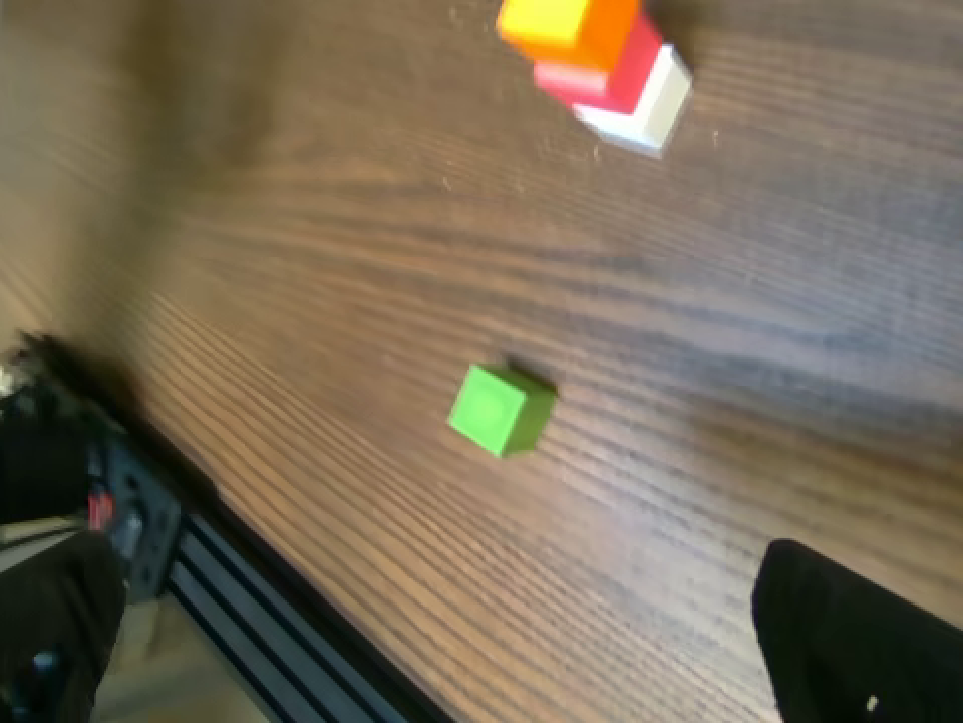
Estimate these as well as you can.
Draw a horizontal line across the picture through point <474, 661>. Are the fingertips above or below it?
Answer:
Above.
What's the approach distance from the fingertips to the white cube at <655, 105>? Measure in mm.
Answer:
156 millimetres.
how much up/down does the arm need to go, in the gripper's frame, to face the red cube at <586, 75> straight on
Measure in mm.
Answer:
59 millimetres up.
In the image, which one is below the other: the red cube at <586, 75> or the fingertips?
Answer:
The fingertips.
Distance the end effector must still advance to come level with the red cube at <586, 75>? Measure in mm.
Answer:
134 millimetres.
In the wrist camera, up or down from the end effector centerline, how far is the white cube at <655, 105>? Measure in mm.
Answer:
48 millimetres up.
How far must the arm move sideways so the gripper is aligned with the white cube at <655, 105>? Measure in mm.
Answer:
68 millimetres right.
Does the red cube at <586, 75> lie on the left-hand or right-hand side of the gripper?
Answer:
Right.
